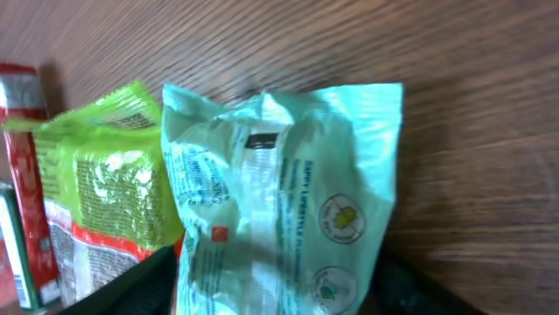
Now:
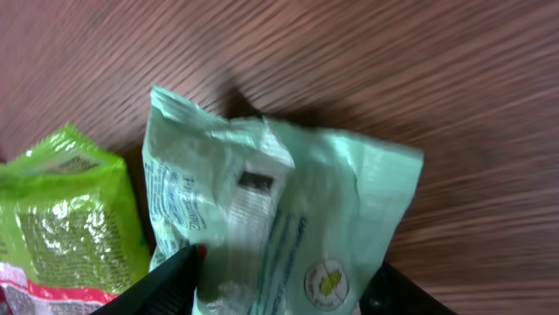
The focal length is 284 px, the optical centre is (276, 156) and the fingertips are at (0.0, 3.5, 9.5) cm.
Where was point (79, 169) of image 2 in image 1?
[137, 125]
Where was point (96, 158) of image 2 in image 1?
[154, 118]
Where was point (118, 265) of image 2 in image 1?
[155, 223]
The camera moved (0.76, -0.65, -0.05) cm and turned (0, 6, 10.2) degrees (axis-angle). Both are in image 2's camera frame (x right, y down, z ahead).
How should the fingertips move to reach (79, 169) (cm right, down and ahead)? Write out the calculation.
Same point in image 1: (137, 125)
Lens distortion: small, but the parallax is too slight for a reliable depth
Depth: about 11.9 cm
Right of the camera: about -8.4 cm
Down from the camera: about 0.5 cm
From the fingertips = (right, down, depth) - fingertips = (-8.4, 0.5, 11.9) - (0.0, 3.5, 9.5) = (-8.4, -3.0, 2.4) cm
Would closing now pinch that exact spot? no
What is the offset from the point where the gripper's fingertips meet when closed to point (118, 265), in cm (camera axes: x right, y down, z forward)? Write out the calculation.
Same point in image 1: (155, 223)
Lens distortion: small, but the parallax is too slight for a reliable depth
Depth: about 12.3 cm
Right of the camera = (x - centre x) * depth / focal length = (118 - 276) * 12.3 / 284 = -6.8 cm
Down from the camera = (y - centre y) * depth / focal length = (265 - 156) * 12.3 / 284 = 4.7 cm
From the fingertips = (right, down, depth) - fingertips = (-6.8, 4.7, 12.3) - (0.0, 3.5, 9.5) = (-6.8, 1.2, 2.8) cm
Would closing now pinch that exact spot? no
